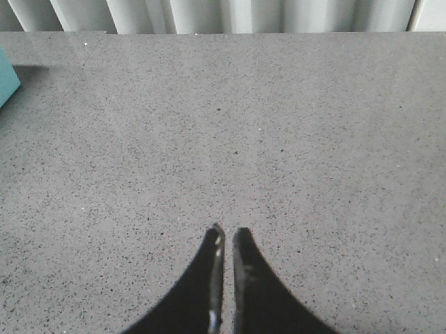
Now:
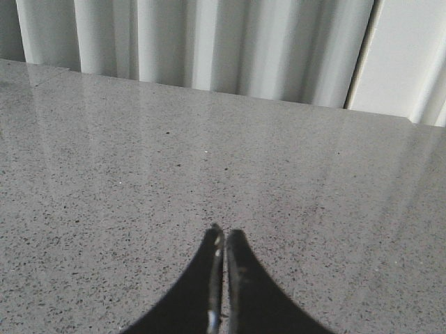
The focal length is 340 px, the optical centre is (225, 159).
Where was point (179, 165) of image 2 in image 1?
[236, 152]
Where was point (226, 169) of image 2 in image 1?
[282, 150]
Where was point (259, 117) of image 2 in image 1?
[310, 65]
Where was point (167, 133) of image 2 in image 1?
[218, 109]
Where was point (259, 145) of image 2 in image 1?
[313, 110]
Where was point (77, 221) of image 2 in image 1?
[162, 233]
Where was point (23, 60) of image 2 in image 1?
[60, 29]
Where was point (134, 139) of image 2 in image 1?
[188, 124]
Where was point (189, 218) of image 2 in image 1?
[255, 218]
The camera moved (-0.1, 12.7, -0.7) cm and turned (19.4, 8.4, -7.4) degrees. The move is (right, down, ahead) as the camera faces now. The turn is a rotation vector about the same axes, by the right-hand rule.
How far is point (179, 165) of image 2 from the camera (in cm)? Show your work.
In image 1: (236, 152)
Lens distortion: small
With the camera's turn undone = (236, 152) rotated by (-19.4, -8.4, 7.4) degrees = (178, 269)
Shift in y = 269 - 165 = 104 px
Pixels from centre = 269 - 159 = 110 px
Depth = (focal length * move down - pixels from centre * move ahead) / shift = (340 * 12.7 - 110 * (-0.7)) / 104 = (4318 - (-77)) / 104 = 4395 / 104 = 42.3 cm
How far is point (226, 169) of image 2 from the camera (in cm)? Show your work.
In image 1: (282, 150)
Lens distortion: small
With the camera's turn undone = (282, 150) rotated by (-19.4, -8.4, 7.4) degrees = (226, 272)
Shift in y = 272 - 169 = 103 px
Pixels from centre = 272 - 159 = 113 px
Depth = (focal length * move down - pixels from centre * move ahead) / shift = (340 * 12.7 - 113 * (-0.7)) / 103 = (4318 - (-79.1)) / 103 = 4397.1 / 103 = 42.7 cm
